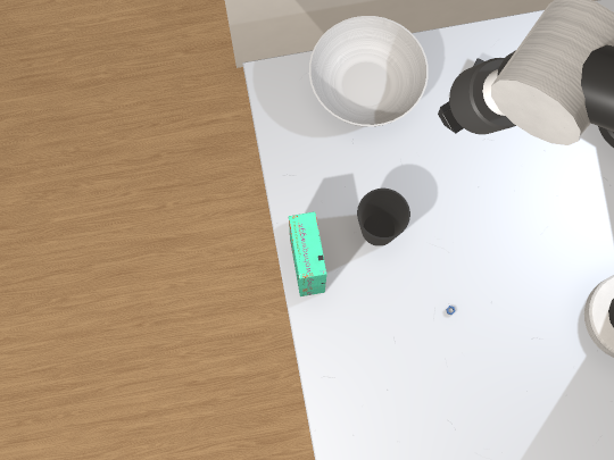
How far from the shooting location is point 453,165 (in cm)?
158.9

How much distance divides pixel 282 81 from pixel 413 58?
0.735 feet

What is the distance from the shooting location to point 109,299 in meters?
2.32

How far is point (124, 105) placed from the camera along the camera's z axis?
7.991 ft

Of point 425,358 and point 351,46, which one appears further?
point 351,46

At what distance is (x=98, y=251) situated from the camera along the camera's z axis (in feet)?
7.69

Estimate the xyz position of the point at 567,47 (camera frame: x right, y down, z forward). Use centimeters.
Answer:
(26.0, -18.2, 95.1)

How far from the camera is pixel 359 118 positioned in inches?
62.50

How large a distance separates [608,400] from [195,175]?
48.61 inches

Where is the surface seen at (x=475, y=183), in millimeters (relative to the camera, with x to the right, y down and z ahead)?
(279, -77, 1581)

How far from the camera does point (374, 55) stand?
1.63m

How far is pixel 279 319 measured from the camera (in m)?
2.31

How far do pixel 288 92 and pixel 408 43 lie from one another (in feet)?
0.72

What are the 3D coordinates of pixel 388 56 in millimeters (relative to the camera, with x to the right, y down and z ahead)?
(139, -297, 1622)

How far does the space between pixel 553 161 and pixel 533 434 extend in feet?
1.46

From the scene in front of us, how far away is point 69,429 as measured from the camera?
7.356 feet

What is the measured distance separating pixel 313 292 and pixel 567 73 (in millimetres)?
673

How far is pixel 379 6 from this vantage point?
89.37 inches

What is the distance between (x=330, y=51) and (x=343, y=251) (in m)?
0.34
